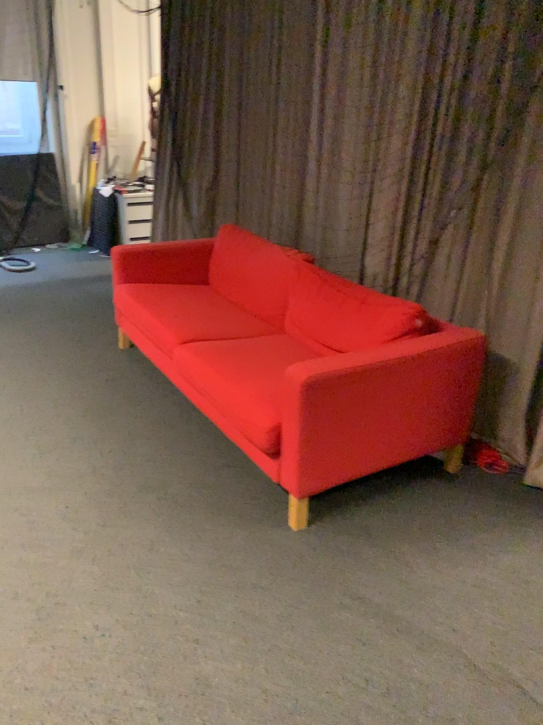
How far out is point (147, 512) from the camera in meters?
2.30

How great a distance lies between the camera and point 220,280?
11.9 feet

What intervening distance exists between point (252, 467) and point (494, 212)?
148cm

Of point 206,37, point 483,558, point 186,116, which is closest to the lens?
point 483,558

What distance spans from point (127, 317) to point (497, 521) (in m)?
2.26

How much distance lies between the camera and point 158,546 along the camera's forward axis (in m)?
2.12

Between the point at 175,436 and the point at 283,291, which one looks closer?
the point at 175,436

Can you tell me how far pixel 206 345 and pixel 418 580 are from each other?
1352mm

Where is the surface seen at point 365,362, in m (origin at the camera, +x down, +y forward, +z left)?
(0.03, 2.08, -0.33)

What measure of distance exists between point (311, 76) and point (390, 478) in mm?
2308

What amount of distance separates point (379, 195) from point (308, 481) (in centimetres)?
156

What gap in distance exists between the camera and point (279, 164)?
12.6 feet

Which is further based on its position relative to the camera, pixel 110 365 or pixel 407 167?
pixel 110 365

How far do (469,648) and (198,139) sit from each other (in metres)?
3.87

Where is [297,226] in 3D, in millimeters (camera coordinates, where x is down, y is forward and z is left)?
(-812, 3826, -169)

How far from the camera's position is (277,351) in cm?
276

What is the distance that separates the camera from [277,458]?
2.21m

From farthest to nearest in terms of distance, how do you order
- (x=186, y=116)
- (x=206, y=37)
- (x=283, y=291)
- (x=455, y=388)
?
(x=186, y=116) → (x=206, y=37) → (x=283, y=291) → (x=455, y=388)

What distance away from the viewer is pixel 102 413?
118 inches

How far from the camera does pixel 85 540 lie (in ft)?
7.00

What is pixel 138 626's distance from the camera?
1.80 m

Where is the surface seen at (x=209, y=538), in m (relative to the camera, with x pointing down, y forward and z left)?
(0.66, 2.18, 0.22)

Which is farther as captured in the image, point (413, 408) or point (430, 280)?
point (430, 280)
